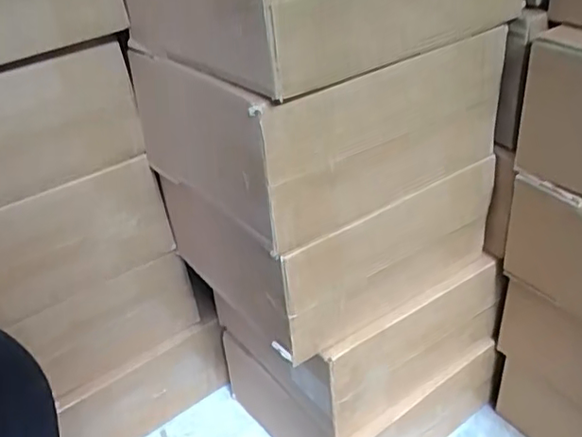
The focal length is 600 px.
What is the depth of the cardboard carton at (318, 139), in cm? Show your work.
Endpoints: (146, 153), (494, 127)
True size ≈ 32.5 cm
Apparent size = √((494 - 146)² + (153 - 127)²) = 349 px
Distance = focal length × true size / apparent size = 600 × 32.5 / 349 = 55.9 cm
